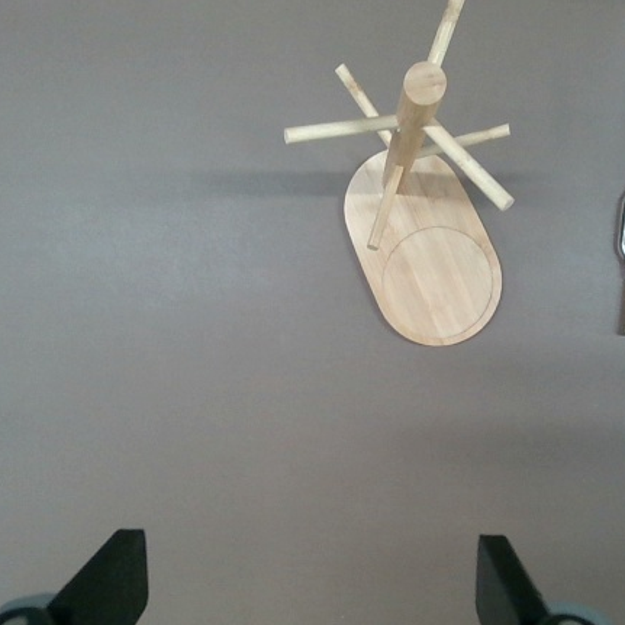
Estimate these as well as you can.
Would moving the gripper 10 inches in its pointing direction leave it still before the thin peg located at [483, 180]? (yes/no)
no
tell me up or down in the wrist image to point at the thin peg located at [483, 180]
up
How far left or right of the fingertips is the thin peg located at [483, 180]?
3.6 inches to the right
